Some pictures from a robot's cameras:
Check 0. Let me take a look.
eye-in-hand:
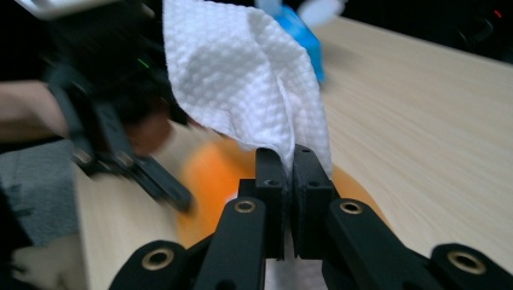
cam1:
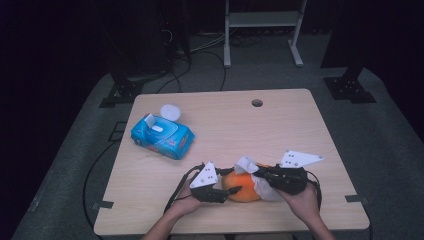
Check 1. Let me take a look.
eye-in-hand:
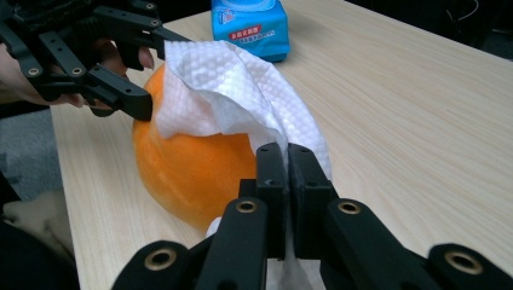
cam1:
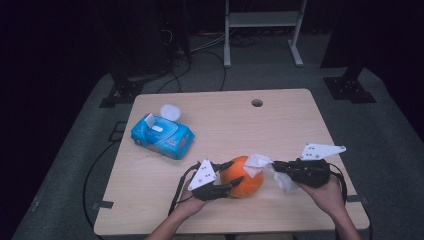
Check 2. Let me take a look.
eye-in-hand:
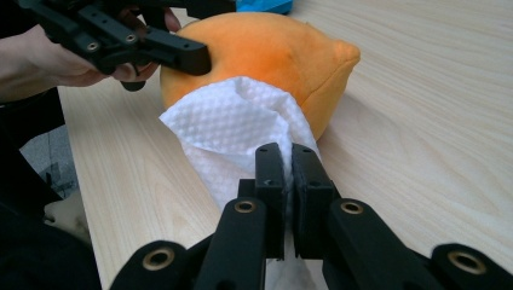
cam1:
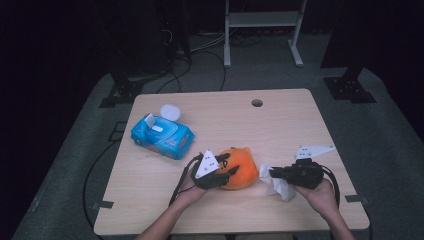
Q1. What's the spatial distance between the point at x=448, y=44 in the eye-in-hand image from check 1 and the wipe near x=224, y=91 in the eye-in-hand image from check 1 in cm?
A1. About 49.0 cm

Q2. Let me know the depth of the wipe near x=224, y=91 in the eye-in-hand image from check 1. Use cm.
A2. About 10.1 cm

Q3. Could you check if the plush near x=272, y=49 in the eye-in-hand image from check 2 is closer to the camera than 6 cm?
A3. No

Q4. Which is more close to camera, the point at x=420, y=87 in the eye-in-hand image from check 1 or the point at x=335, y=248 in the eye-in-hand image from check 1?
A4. The point at x=335, y=248 in the eye-in-hand image from check 1

